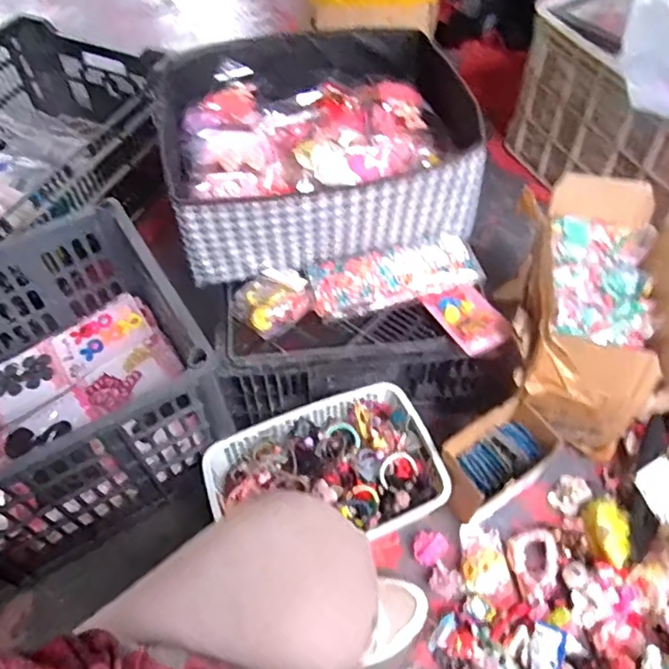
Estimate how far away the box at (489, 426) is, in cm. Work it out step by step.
Endpoints: (449, 506), (550, 427)
Actual size ≈ 17.7 cm
Apparent size = √((550 − 449)² + (506 − 427)²) = 128 px
Focal length ≈ 580 px
Distance from the camera = focal length × actual size / apparent size = 580 × 17.7 / 128 = 80.2 cm
